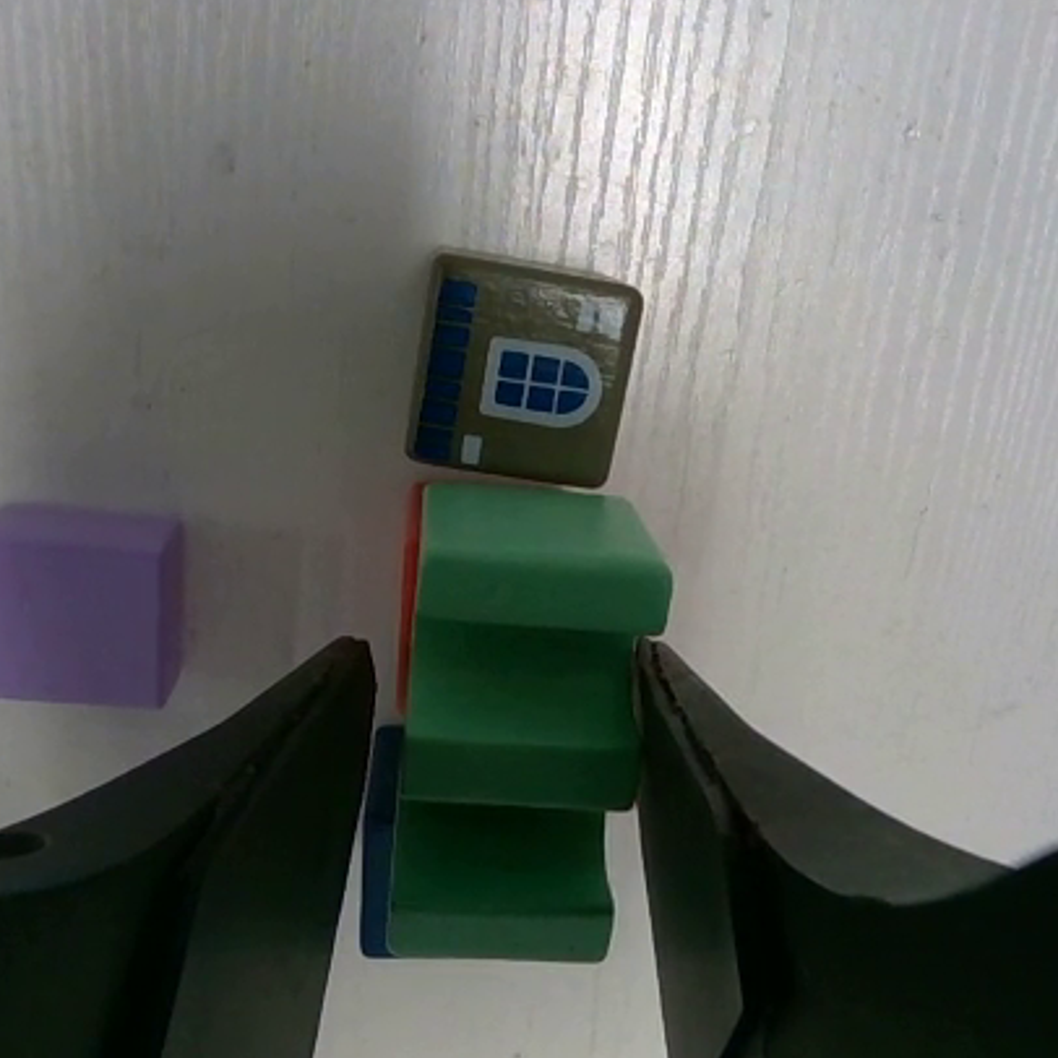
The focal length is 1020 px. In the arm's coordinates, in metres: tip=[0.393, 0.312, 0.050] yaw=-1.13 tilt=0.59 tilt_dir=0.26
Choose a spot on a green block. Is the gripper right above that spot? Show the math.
Green block: pixel (493, 882)
Spot straight below the gripper: (499, 666)
Offset right in the picture: about -0.003 m
Offset up in the picture: about -0.022 m
Picture right, in the arm's axes = (cos(yaw), sin(yaw)) = (cos(-1.13), sin(-1.13)) = (0.427, -0.904)
Picture up, in the arm's axes = (-sin(yaw), cos(yaw)) = (0.904, 0.427)
Move = offset right * picture right + offset up * picture up = -0.003 * (0.427, -0.904) + (-0.022) * (0.904, 0.427) = (-0.021, -0.007) m
New position = tip + move = (0.393, 0.312) + (-0.021, -0.007) = (0.372, 0.305) m
Distance to move = sqrt((-0.021)^2 + (-0.007)^2) = 0.022 m
Lined up (within 0.02 m)? 0.022 >= 0.02, so no
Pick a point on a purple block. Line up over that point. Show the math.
Purple block: pixel (76, 587)
Spot straight below the gripper: (499, 666)
Offset right in the picture: about -0.066 m
Offset up in the picture: about 0.007 m
Picture right, in the arm's axes = (cos(yaw), sin(yaw)) = (cos(-1.13), sin(-1.13)) = (0.427, -0.904)
Picture up, in the arm's axes = (-sin(yaw), cos(yaw)) = (0.904, 0.427)
Move = offset right * picture right + offset up * picture up = -0.066 * (0.427, -0.904) + 0.007 * (0.904, 0.427) = (-0.022, 0.063) m
New position = tip + move = (0.393, 0.312) + (-0.022, 0.063) = (0.371, 0.375) m
Distance to move = sqrt((-0.022)^2 + 0.063^2) = 0.067 m
Lined up already (within 0.02 m)? 0.067 >= 0.02, so no
